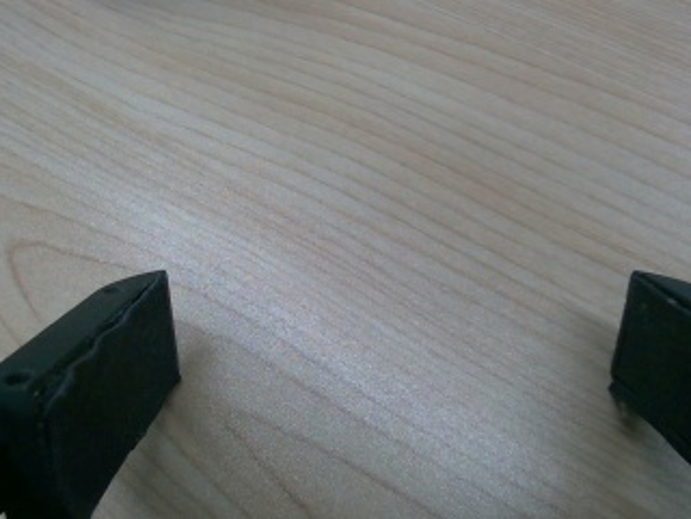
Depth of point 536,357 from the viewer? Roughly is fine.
Roughly 10 cm

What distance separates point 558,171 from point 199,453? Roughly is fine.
Roughly 11 cm

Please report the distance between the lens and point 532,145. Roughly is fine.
Roughly 12 cm

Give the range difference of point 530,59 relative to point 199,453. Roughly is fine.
Roughly 5 cm

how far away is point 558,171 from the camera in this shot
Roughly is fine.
Roughly 12 cm

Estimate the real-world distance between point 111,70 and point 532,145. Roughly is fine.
Roughly 12 cm

